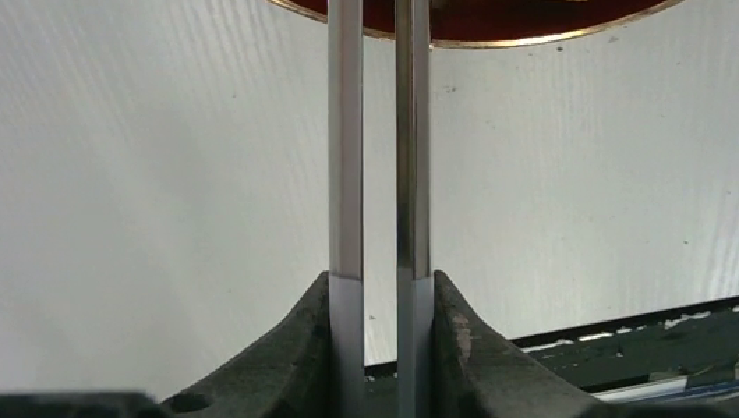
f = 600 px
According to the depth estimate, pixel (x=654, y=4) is twenty centimetres from the camera.
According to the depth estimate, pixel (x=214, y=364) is thirty-one centimetres from the camera.
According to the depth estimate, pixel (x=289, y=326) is ten centimetres from the camera.
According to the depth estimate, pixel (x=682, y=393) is thirty-four centimetres from the camera.
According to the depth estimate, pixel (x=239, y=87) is twenty-three centimetres from the camera.
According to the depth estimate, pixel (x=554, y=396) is seven centimetres from the camera.
